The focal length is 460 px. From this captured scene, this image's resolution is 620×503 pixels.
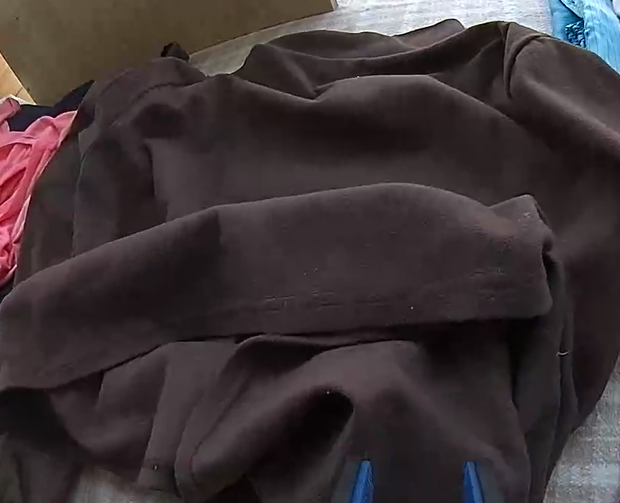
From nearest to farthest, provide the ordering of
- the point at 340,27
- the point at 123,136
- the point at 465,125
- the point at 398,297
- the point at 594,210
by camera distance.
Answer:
the point at 398,297 < the point at 594,210 < the point at 465,125 < the point at 123,136 < the point at 340,27

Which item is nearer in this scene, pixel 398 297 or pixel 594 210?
pixel 398 297

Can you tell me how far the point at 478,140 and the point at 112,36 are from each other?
53.6 cm

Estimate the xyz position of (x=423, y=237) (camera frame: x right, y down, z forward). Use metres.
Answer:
(0.038, -0.005, 0.153)

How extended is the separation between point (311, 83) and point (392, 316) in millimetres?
272

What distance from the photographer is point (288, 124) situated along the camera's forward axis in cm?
32.6

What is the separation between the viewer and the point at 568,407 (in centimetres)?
15.8

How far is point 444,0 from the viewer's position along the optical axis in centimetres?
41.5

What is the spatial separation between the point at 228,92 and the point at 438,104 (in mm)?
169

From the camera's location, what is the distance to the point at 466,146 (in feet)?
0.89

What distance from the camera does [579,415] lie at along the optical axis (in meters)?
0.16

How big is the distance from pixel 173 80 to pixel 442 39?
0.22 m

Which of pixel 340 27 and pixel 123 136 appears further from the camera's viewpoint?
pixel 340 27

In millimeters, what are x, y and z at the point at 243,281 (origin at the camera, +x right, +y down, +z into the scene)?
(-25, 11, 177)

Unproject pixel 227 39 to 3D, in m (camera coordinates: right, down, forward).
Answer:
(-0.115, -0.271, 0.540)

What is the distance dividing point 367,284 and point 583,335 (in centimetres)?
10.1

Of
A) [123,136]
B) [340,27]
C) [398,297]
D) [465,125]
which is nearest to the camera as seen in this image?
[398,297]

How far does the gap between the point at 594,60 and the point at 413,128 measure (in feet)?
0.40

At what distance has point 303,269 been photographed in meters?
0.17

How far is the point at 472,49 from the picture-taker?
1.023 ft

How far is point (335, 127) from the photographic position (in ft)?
1.01

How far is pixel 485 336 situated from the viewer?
0.14 m

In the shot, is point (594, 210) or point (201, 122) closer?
point (594, 210)
